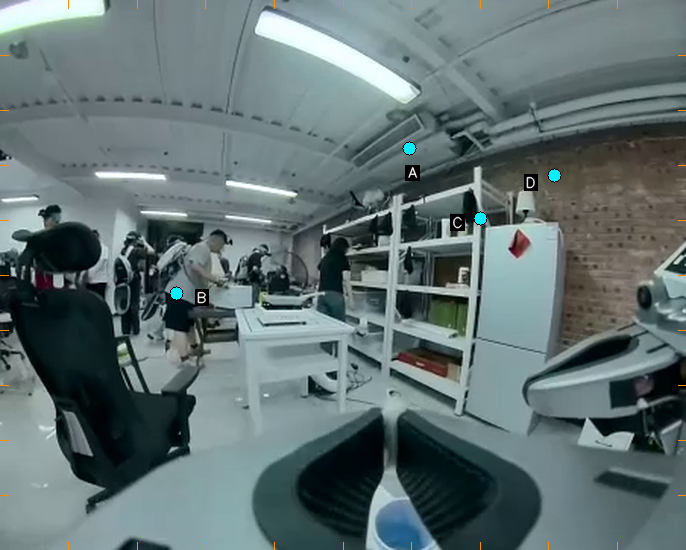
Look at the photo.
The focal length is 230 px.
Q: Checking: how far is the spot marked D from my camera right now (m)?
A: Depth: 1.44 m.
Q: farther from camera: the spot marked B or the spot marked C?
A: Farther: the spot marked B
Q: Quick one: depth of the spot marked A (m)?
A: I'd say 2.38 m.
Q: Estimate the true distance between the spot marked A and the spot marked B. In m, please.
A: approx 3.02 m
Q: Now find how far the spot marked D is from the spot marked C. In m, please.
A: Close to 0.96 m.
